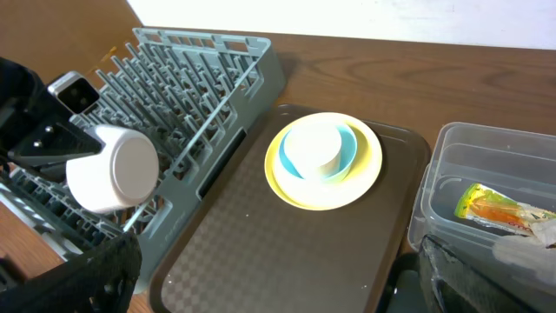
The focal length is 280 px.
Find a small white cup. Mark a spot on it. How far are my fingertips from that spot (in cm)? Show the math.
Where the fingertips would meet: at (274, 258), depth ≈ 9.5 cm
Small white cup: at (113, 176), depth ≈ 31.8 cm
Ahead = object depth - fingertip depth = 31.8 - 9.5 = 22.3 cm
Right of the fingertips ≈ -18.4 cm
Down from the fingertips ≈ -1.0 cm
Total distance = √(ahead² + right² + down²) = √(22.3² + (-18.4)² + (-1.0)²) = 28.9 cm
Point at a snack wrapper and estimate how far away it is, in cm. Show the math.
Pixel: (489, 208)
Edges: (500, 228), (511, 198)
Size in pixels = √((511 - 500)² + (228 - 198)²) = 32 px
True size ≈ 3.8 cm
Distance = focal length · true size / size in pixels = 280 · 3.8 / 32 = 33.2 cm
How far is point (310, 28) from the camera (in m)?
0.673
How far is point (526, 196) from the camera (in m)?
0.350
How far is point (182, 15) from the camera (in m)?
0.861
